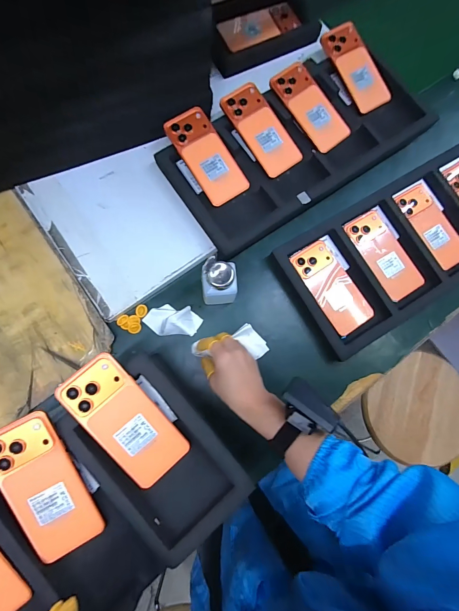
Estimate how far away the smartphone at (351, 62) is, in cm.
55.5
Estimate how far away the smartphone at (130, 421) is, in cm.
36.3
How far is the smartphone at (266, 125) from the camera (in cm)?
52.8
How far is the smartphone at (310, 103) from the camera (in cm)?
56.1
